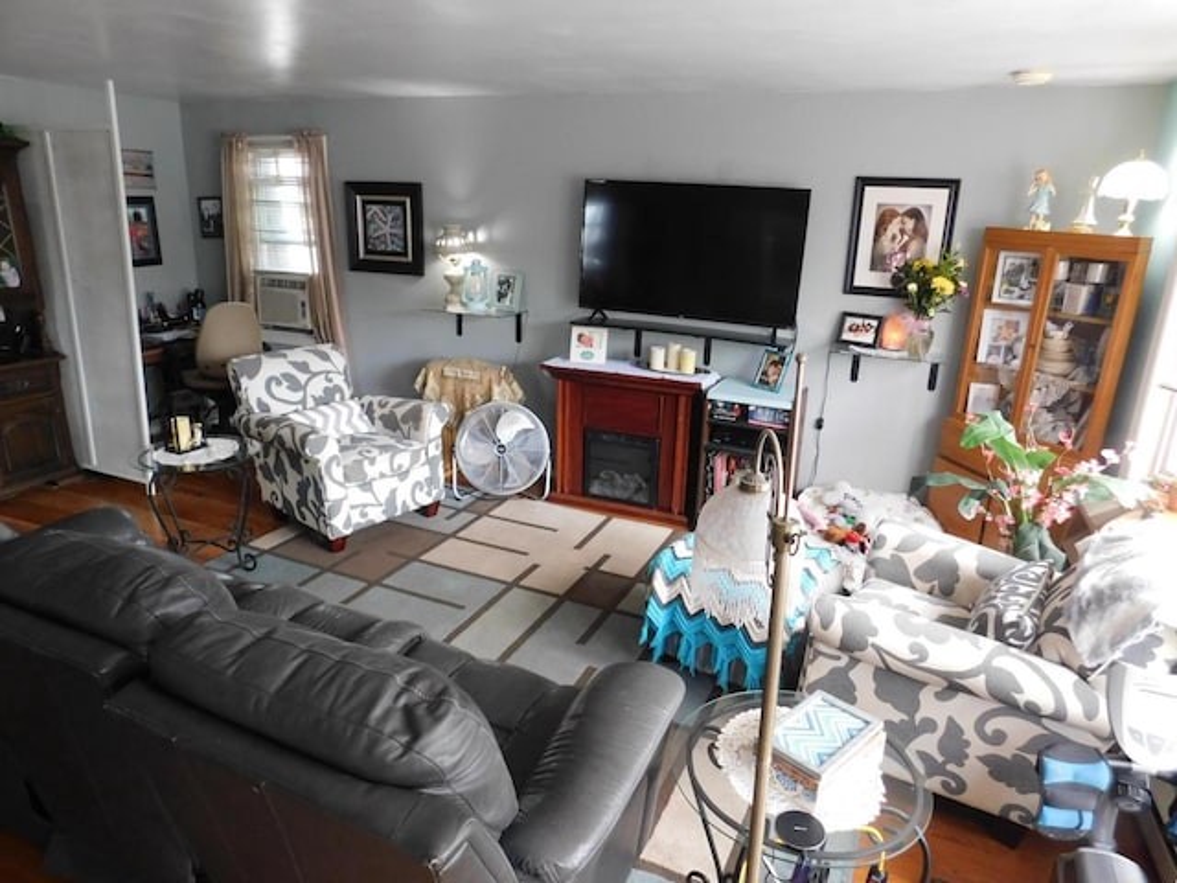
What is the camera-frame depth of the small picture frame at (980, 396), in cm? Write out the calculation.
Edges: (966, 398), (998, 398)
Real size across the view ≈ 15.6 cm
Apparent size = 998 - 966 = 32 px
Focal length ≈ 780 px
Distance = focal length · real size / apparent size = 780 · 15.6 / 32 = 380.2 cm
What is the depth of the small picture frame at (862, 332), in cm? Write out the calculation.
Edges: (839, 327), (880, 334)
Real size across the view ≈ 21.6 cm
Apparent size = √((880 - 839)² + (334 - 327)²) = 42 px
Distance = focal length · real size / apparent size = 780 · 21.6 / 42 = 401.1 cm
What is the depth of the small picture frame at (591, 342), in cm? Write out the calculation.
Edges: (569, 344), (607, 344)
Real size across the view ≈ 22.4 cm
Apparent size = 607 - 569 = 38 px
Distance = focal length · real size / apparent size = 780 · 22.4 / 38 = 459.8 cm
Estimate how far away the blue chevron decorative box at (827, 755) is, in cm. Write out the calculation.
Edges: (783, 714), (877, 779)
Real size across the view ≈ 24.0 cm
Apparent size = √((877 - 783)² + (779 - 714)²) = 114 px
Distance = focal length · real size / apparent size = 780 · 24.0 / 114 = 164.2 cm
